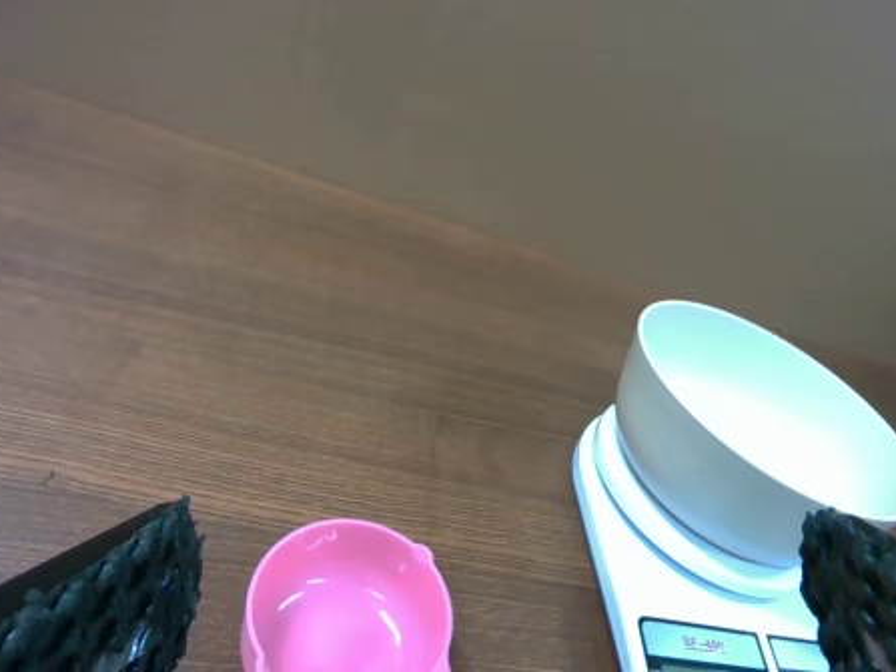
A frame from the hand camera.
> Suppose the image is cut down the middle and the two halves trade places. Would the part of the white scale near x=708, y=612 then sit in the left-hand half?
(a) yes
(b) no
(a) yes
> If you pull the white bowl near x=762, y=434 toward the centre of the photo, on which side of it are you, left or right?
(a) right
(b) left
(b) left
